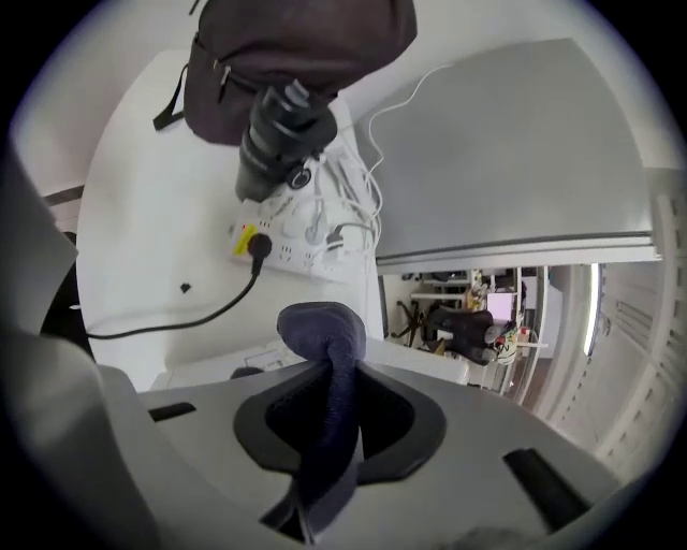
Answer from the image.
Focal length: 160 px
At which pixel can you see a dark blue cloth, and how far away, in cm?
341,376, 9.6 cm
